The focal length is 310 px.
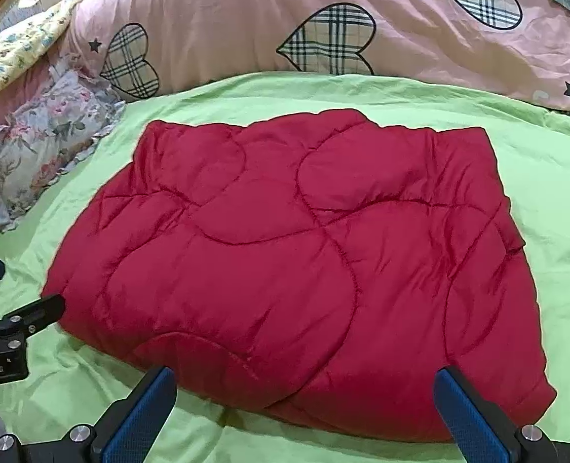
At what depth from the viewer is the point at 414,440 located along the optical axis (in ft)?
0.51

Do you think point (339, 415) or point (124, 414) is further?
point (339, 415)

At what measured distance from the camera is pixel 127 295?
0.23 metres

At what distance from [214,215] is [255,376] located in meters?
0.14

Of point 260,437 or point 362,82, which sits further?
point 362,82

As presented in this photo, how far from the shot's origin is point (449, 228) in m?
0.21

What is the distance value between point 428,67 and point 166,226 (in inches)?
20.49

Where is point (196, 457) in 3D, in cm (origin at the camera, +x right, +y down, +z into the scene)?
(-7.9, 18.7, 20.6)

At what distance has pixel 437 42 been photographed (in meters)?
0.45

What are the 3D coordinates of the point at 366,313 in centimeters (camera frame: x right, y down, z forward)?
(4.8, 4.8, 17.6)

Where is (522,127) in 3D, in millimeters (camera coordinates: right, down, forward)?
(414, -205, 420)

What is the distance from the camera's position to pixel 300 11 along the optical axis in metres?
0.47

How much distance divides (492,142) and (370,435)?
0.46 metres

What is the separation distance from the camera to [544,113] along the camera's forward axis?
41.8cm

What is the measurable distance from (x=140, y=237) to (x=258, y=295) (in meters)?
0.14

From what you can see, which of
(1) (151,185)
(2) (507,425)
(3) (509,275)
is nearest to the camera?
(2) (507,425)

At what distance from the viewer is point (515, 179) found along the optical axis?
349mm

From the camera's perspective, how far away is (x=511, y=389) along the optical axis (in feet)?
0.42

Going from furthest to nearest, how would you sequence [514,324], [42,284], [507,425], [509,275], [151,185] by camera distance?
[42,284]
[151,185]
[509,275]
[514,324]
[507,425]

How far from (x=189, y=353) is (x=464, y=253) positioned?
205 millimetres

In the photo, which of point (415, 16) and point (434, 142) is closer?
point (434, 142)

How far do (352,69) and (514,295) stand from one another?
0.52 m

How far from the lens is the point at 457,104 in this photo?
469mm
